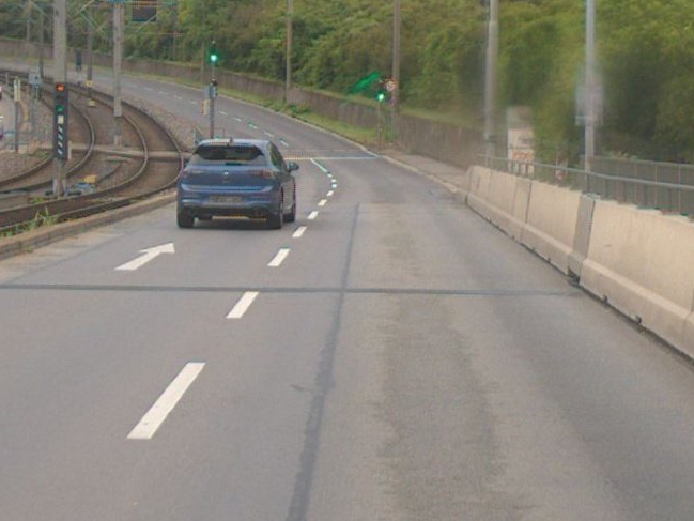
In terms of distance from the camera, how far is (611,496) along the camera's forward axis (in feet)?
24.4

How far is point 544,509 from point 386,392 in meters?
3.41

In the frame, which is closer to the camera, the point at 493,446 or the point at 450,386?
the point at 493,446

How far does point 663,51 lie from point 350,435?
34795mm

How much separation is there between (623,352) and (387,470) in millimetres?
4811

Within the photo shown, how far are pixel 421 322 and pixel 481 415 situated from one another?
4.89 m

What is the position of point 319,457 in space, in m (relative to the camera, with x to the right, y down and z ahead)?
(-0.13, 0.89, 8.28)

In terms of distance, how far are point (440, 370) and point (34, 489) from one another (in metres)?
4.20

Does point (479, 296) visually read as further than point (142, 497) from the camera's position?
Yes

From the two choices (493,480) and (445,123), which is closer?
(493,480)

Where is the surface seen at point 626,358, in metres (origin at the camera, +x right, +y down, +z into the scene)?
(1.95, 0.65, 12.05)

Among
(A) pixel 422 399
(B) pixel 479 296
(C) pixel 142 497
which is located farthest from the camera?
(B) pixel 479 296

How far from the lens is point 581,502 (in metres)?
7.27

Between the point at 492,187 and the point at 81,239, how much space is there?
11690mm

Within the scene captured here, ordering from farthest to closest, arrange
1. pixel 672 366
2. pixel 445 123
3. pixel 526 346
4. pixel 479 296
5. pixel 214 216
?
pixel 445 123 → pixel 214 216 → pixel 479 296 → pixel 526 346 → pixel 672 366

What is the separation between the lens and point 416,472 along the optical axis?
8.11 meters

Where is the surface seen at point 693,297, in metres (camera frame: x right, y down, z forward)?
(2.58, 0.27, 12.79)

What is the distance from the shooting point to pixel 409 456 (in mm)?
8315

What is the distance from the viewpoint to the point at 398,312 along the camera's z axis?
15.0m

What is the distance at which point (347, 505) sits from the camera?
718 centimetres

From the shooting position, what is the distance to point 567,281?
1845cm

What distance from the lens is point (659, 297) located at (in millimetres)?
14090

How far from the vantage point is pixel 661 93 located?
43.5 metres
